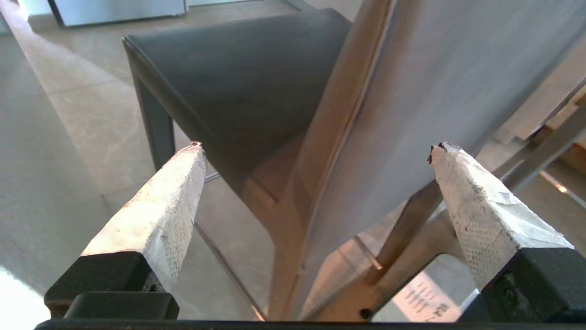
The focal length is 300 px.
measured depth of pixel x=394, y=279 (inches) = 33
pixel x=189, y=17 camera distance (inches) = 70
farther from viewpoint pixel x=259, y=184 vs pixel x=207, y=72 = pixel x=207, y=72
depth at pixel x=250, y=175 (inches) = 12
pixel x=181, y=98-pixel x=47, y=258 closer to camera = pixel x=181, y=98
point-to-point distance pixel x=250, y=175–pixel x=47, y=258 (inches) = 30
